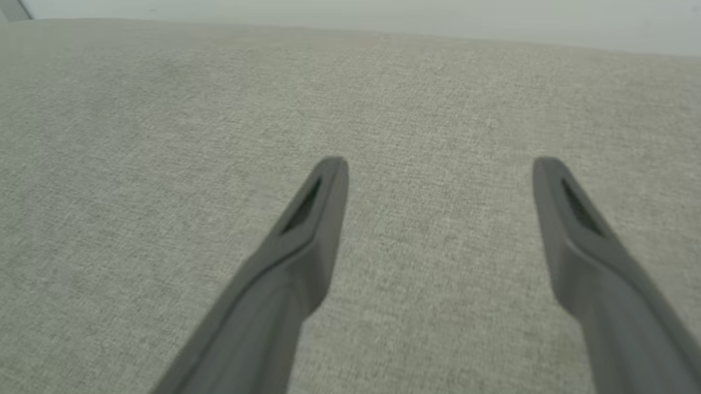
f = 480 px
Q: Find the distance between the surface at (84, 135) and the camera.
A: 305 mm.
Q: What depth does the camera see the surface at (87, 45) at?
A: 433 mm.
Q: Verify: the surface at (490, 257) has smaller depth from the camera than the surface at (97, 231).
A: Yep.
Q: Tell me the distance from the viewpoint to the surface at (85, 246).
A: 234 mm.
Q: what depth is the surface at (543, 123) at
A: 234 mm.
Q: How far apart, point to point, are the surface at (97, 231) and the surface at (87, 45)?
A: 267 mm.
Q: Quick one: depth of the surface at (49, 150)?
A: 300 mm.
